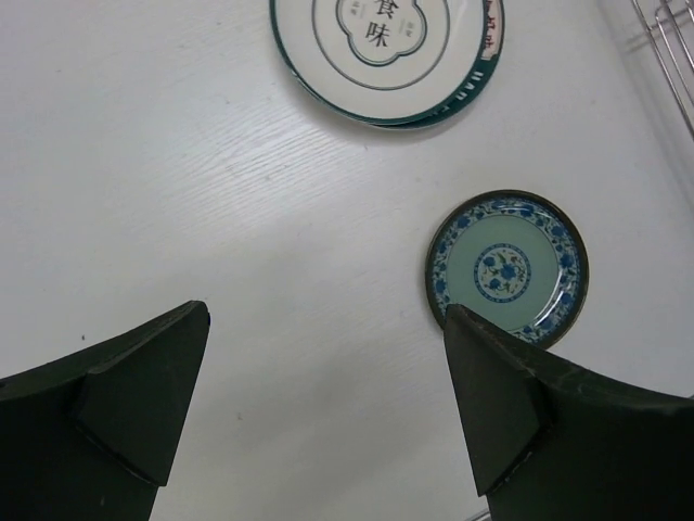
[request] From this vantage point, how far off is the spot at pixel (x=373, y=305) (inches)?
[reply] 15.0 in.
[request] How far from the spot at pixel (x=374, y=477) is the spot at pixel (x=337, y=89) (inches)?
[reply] 13.4 in.
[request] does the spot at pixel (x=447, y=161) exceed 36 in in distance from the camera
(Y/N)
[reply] N.
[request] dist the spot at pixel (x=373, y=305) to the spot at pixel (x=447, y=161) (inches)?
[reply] 5.7 in.
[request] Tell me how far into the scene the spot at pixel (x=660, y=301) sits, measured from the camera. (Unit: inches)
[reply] 15.9 in.
